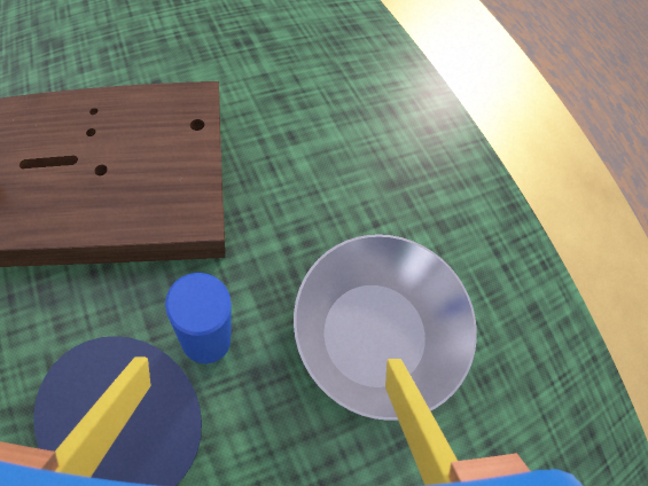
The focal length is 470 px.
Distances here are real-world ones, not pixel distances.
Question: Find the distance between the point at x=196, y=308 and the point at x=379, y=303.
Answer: 113 millimetres.

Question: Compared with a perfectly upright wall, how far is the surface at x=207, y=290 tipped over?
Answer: 90 degrees.

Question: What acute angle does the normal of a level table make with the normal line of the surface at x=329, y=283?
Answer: 54 degrees.

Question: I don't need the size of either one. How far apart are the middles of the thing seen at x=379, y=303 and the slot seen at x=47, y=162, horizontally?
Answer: 208 millimetres.

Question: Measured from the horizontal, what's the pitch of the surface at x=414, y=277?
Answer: 54 degrees.

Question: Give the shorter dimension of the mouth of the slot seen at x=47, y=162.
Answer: 7 millimetres.

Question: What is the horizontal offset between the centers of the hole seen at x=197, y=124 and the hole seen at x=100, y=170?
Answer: 62 millimetres.

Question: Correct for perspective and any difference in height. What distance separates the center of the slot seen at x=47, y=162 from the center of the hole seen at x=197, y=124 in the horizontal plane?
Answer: 91 millimetres.

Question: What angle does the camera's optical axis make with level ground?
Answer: 63 degrees.

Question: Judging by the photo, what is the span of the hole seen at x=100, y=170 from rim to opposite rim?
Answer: 8 millimetres.

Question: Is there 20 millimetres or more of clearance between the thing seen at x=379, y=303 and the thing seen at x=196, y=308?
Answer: Yes.

